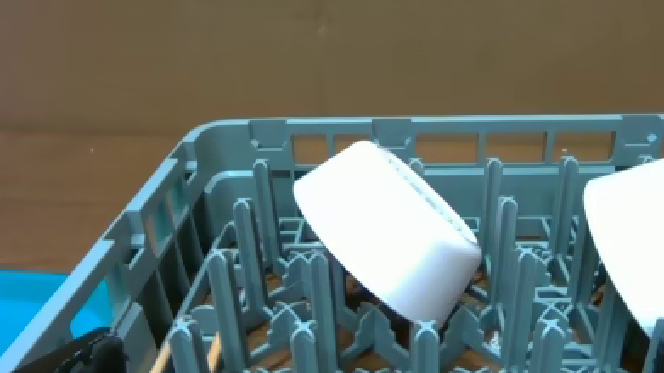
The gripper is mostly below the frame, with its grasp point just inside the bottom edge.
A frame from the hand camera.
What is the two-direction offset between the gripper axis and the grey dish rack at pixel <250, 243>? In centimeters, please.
Left by 8.5 cm and down by 11.5 cm.
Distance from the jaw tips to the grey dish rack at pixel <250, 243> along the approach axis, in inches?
8.3 in.
